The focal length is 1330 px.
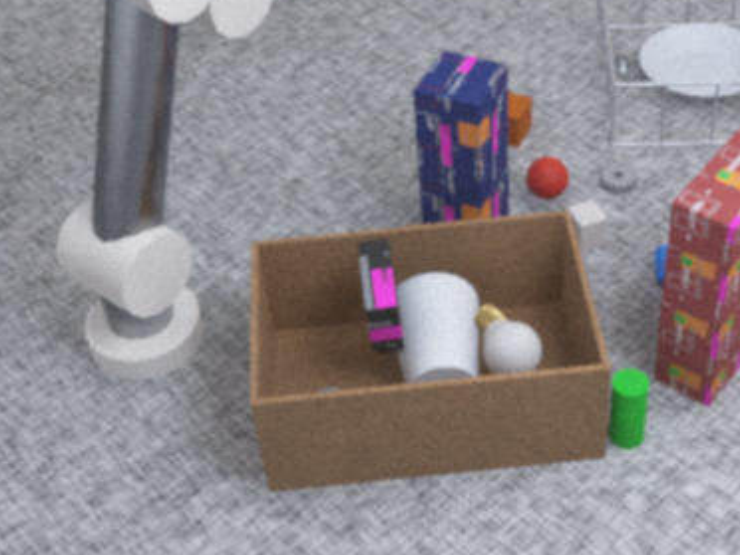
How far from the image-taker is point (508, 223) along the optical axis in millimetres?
1244

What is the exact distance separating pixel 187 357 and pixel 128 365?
0.195 ft

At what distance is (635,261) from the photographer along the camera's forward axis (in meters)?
1.359

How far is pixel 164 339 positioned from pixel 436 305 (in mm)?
270

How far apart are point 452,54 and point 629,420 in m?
0.401

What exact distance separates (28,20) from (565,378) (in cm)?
100.8

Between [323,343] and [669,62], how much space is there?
0.593 meters

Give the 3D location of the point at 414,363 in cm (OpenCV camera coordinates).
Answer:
(4.0, 7.6, 118.9)

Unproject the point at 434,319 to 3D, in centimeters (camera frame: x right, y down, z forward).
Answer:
(5.9, 3.8, 120.5)

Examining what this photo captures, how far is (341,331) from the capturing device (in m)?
1.317

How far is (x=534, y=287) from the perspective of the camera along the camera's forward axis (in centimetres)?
130.5

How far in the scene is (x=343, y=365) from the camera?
4.215ft

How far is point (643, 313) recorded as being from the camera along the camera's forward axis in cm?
130.6

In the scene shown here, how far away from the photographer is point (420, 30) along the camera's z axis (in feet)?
5.541

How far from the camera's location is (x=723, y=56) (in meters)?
1.593

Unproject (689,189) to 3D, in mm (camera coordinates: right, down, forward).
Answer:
(265, -73, 1097)

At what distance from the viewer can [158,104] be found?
1155 mm
